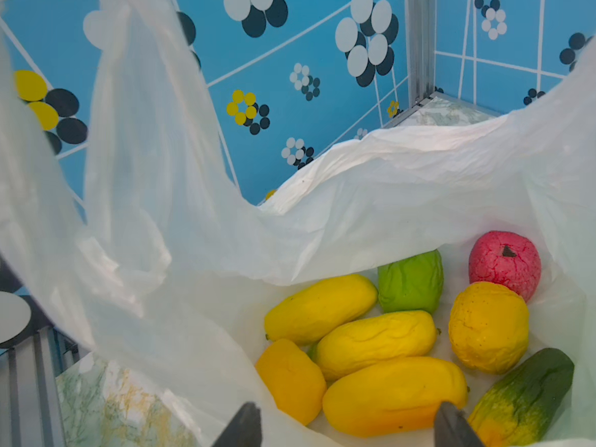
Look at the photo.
Measured end to end, the large yellow fruit seen at (385, 400) is approximately one hundred twenty-three millimetres.
Depth comparison of the green fruit seen at (412, 279) and the large yellow fruit seen at (385, 400): the farther is the green fruit.
